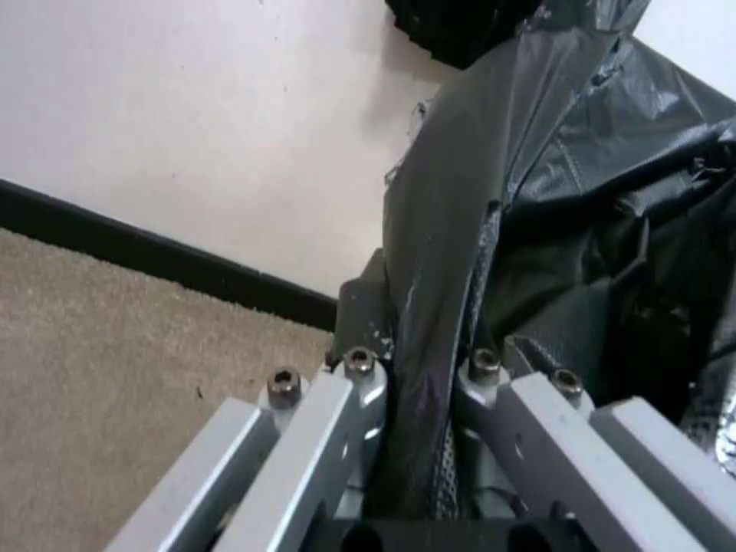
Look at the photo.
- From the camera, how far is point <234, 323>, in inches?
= 22.4
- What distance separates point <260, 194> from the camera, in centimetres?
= 52.1
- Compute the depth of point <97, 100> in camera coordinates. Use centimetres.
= 42.7
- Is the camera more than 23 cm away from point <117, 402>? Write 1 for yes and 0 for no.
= 1
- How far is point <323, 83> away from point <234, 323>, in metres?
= 0.295
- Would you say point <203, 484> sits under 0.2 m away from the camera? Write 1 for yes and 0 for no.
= 1
